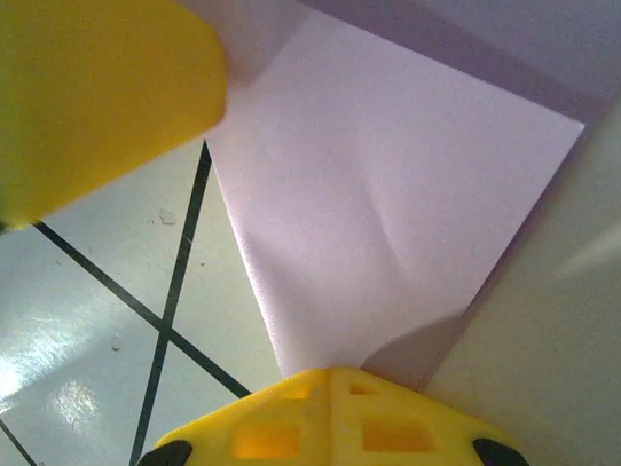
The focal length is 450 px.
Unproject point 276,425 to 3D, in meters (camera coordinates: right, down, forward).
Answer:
(-0.005, 0.030, 0.071)

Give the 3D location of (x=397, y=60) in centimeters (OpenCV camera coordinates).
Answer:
(1.5, -3.0, 7.8)

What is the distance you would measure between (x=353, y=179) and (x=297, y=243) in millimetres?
19

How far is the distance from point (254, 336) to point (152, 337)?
0.038m

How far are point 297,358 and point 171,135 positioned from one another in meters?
0.055

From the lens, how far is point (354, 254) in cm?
8.8

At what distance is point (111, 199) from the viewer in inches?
5.02

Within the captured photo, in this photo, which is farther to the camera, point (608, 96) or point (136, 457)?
point (136, 457)

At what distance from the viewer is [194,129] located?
74 millimetres

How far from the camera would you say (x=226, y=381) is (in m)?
0.113

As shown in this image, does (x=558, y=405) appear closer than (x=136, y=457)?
Yes

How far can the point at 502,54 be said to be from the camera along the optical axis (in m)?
0.069

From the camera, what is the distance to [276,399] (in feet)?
0.253

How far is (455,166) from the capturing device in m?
0.075

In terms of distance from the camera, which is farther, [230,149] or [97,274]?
[97,274]

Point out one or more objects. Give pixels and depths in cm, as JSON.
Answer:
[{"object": "paper", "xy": [399, 198], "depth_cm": 8.1}]

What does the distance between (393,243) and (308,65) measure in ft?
0.124

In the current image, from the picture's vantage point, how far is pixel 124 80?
5.8 cm
